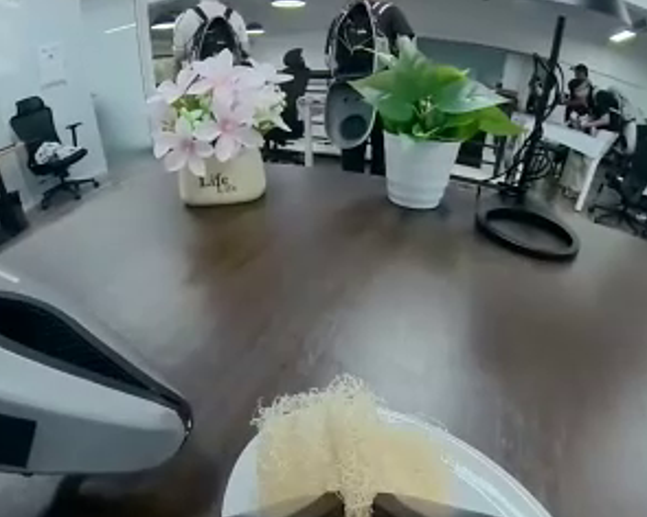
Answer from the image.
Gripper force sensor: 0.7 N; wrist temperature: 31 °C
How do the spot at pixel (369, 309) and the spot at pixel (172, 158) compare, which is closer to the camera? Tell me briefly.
That would be the spot at pixel (369, 309).

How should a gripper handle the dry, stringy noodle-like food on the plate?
Grip it gently and lift it slowly, so the brittle strands don't break.

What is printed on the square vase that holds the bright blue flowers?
The flowers are pink, and the vase says "Life".

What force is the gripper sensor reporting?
The gripper force sensor reports 0.7 N.

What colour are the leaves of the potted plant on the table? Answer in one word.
Green

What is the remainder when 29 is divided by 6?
The remainder is 5.

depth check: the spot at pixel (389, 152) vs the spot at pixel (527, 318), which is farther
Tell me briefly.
The spot at pixel (389, 152) is further away.

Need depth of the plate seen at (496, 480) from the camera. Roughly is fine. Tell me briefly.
Somewhere near 11cm.

